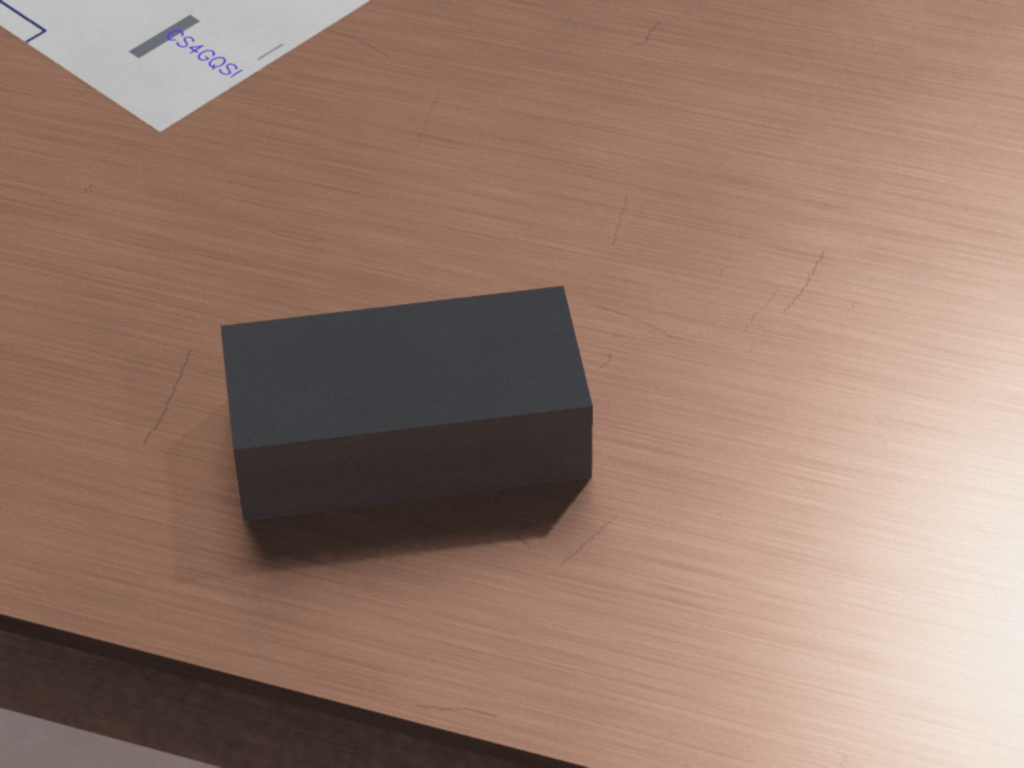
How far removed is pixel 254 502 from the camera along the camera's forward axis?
478 mm

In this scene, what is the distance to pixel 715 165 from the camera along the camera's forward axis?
1.810 ft

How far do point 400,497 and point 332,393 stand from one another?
25 mm

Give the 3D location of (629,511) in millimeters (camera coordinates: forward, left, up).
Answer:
(482, -23, -24)

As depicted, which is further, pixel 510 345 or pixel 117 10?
pixel 117 10

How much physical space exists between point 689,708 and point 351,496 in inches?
3.12

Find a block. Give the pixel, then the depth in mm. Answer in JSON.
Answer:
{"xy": [406, 402], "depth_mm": 475}

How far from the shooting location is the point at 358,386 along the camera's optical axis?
47.8 cm

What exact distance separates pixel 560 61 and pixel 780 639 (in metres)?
0.173

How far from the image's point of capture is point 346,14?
0.591 metres

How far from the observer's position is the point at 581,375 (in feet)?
1.571

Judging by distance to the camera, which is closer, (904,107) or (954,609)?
(954,609)

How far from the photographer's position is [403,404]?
1.556ft

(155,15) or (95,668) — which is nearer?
(95,668)

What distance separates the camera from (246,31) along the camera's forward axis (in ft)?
1.926

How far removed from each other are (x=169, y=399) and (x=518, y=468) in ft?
0.244

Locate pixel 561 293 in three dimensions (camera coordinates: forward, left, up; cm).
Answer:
(49.5, -1.0, 1.8)

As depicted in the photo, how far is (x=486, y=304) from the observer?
0.493 meters
